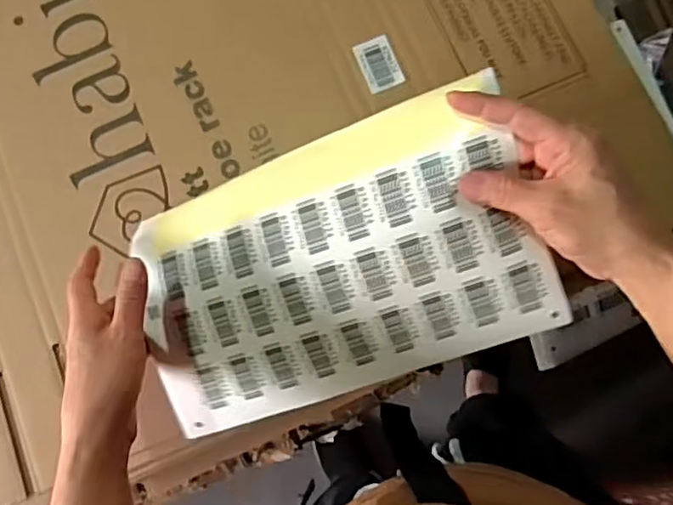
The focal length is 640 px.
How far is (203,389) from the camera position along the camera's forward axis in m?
0.49

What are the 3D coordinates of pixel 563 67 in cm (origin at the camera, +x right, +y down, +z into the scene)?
(18.4, -15.0, 53.8)

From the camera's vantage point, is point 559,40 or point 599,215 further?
point 559,40

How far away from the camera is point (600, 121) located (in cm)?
51.9

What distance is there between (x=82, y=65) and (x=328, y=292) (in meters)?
0.32

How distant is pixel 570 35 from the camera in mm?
543

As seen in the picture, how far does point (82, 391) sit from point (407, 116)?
0.28m

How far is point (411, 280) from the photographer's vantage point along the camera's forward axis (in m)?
0.44

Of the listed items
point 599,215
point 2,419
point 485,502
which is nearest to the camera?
point 599,215

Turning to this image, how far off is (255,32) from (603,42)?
0.945ft

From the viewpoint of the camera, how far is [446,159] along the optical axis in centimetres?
41.8

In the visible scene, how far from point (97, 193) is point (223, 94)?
138 millimetres

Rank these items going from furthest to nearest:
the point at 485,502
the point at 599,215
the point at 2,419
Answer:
the point at 2,419 > the point at 485,502 > the point at 599,215

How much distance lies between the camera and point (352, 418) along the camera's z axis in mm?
646

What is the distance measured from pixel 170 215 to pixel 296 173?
0.369 feet

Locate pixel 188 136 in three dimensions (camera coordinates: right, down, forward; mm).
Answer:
(-127, -100, 546)

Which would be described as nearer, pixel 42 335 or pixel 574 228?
pixel 574 228

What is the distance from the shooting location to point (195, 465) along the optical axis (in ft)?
1.84

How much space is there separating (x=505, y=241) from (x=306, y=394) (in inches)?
7.22

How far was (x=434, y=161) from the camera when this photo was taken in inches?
16.53

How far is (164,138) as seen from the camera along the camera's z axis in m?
0.55

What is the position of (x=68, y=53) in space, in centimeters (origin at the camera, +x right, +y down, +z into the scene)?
(-24.2, -17.9, 56.6)

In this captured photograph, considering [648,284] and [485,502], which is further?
[485,502]
